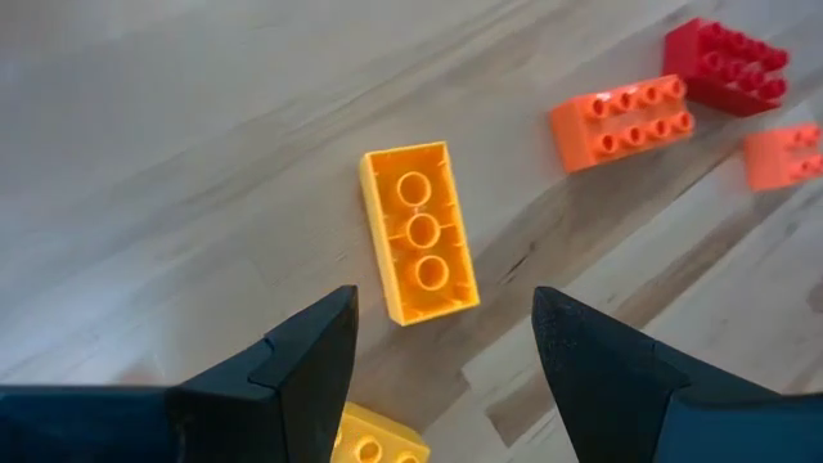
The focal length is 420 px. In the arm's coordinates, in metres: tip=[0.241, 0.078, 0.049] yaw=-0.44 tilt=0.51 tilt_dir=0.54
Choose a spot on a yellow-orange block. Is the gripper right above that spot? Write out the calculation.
Yellow-orange block: at (376, 441)
Going straight down, the gripper lands at: (401, 295)
Gap right in the image ≈ -0.011 m
Gap up in the image ≈ -0.051 m
Image right, in the arm's axes = (cos(yaw), sin(yaw)) = (cos(-0.44), sin(-0.44)) = (0.905, -0.426)
Image up, in the arm's axes = (-sin(yaw), cos(yaw)) = (0.426, 0.905)
Move = gap right · image right + gap up · image up = -0.011 · (0.905, -0.426) + (-0.051) · (0.426, 0.905) = (-0.032, -0.041) m
Target = tip + move = (0.241, 0.078) + (-0.032, -0.041) = (0.209, 0.037) m
Length of the move = √((-0.032)² + (-0.041)²) = 0.052 m
Lined up (within 0.02 m)? 0.052 ≥ 0.02, so no
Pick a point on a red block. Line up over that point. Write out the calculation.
Red block: at (727, 64)
Going straight down, the gripper lands at: (401, 295)
Gap right in the image ≈ 0.169 m
Gap up in the image ≈ 0.111 m
Image right, in the arm's axes = (cos(yaw), sin(yaw)) = (cos(-0.44), sin(-0.44)) = (0.905, -0.426)
Image up, in the arm's axes = (-sin(yaw), cos(yaw)) = (0.426, 0.905)
Move = gap right · image right + gap up · image up = 0.169 · (0.905, -0.426) + 0.111 · (0.426, 0.905) = (0.200, 0.028) m
Target = tip + move = (0.241, 0.078) + (0.200, 0.028) = (0.441, 0.106) m
Length of the move = √(0.200² + 0.028²) = 0.202 m
Lined up to begin with (within 0.02 m)? 0.202 ≥ 0.02, so no
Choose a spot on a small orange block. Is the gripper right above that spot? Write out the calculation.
Small orange block: at (624, 121)
Going straight down, the gripper lands at: (401, 295)
Gap right in the image ≈ 0.103 m
Gap up in the image ≈ 0.076 m
Image right, in the arm's axes = (cos(yaw), sin(yaw)) = (cos(-0.44), sin(-0.44)) = (0.905, -0.426)
Image up, in the arm's axes = (-sin(yaw), cos(yaw)) = (0.426, 0.905)
Move = gap right · image right + gap up · image up = 0.103 · (0.905, -0.426) + 0.076 · (0.426, 0.905) = (0.126, 0.025) m
Target = tip + move = (0.241, 0.078) + (0.126, 0.025) = (0.367, 0.103) m
Length of the move = √(0.126² + 0.025²) = 0.128 m
Lined up (within 0.02 m)? 0.128 ≥ 0.02, so no
